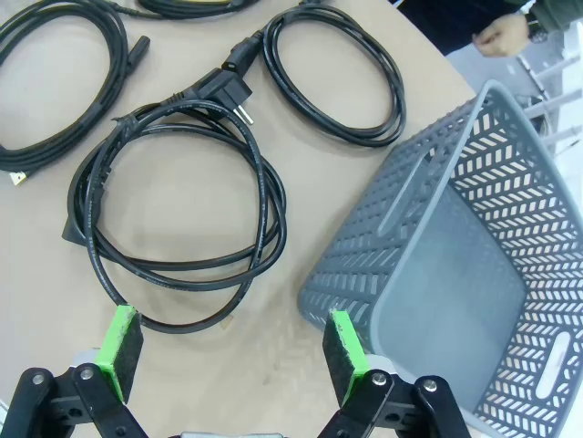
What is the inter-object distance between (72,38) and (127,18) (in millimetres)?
55

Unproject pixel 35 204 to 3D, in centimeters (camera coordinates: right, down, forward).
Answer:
(-19.7, -1.8, 20.2)

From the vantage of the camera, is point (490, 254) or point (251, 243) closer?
point (251, 243)

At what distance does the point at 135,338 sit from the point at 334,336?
0.260 ft

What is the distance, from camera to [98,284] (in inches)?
8.44

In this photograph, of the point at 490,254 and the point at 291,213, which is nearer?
the point at 291,213

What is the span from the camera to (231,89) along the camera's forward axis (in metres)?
0.232

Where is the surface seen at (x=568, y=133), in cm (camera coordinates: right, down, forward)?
(165.4, -56.0, 141.8)

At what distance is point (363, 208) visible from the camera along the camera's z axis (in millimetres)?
264

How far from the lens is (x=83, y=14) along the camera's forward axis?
21.8cm

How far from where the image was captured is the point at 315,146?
0.942 ft

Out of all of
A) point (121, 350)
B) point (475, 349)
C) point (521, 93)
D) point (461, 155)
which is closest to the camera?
point (121, 350)

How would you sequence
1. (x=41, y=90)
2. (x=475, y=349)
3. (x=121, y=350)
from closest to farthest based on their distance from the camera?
(x=121, y=350) < (x=41, y=90) < (x=475, y=349)

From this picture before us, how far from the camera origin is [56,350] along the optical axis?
0.640 feet

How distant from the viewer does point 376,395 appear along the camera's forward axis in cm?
8.3

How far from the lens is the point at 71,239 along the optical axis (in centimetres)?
19.6

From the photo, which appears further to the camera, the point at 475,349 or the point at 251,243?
the point at 475,349

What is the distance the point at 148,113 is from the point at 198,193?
72 mm

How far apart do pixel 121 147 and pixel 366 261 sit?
18.4 cm

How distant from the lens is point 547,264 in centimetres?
31.1

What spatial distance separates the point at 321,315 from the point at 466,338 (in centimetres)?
21.6

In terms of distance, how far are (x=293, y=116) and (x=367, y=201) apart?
0.323 feet

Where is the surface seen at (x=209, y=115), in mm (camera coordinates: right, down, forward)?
(-65, -90, 250)
